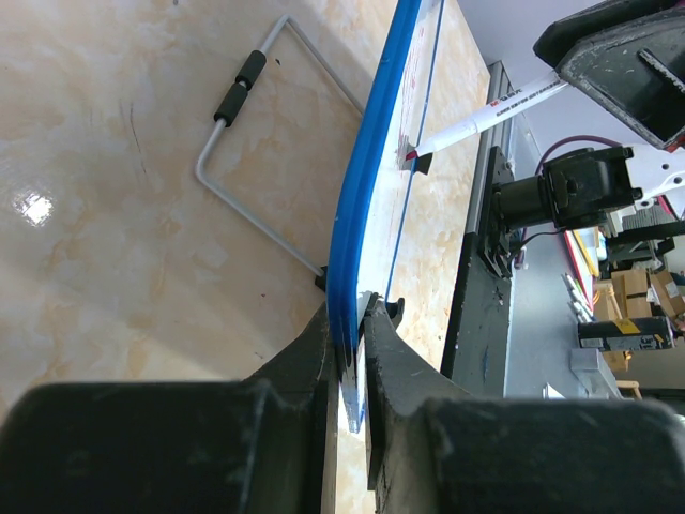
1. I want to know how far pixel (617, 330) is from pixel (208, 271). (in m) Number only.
0.795
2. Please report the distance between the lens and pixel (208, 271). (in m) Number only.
0.211
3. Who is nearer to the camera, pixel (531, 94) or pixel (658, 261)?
pixel (531, 94)
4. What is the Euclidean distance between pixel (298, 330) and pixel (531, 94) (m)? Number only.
0.177
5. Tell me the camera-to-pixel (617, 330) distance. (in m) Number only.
0.757
